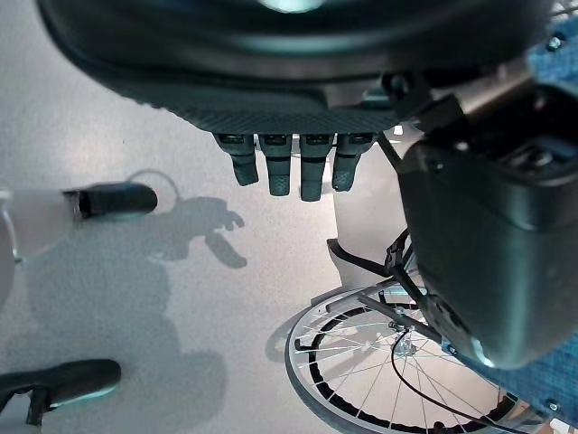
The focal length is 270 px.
1. What is the depth value of pixel (125, 174)? Round it. Reply in plain English.
Close to 21 in.
2. Depth reading at pixel (73, 179)? Round it. Reply in plain English.
I'd say 19 in.
3. What's the extra depth of pixel (25, 174) beyond pixel (424, 129)? Round it. Reply in plain English.
Pixel (25, 174) is farther by 16 in.
4. Is pixel (150, 369) less than 12 in out from the lens?
no
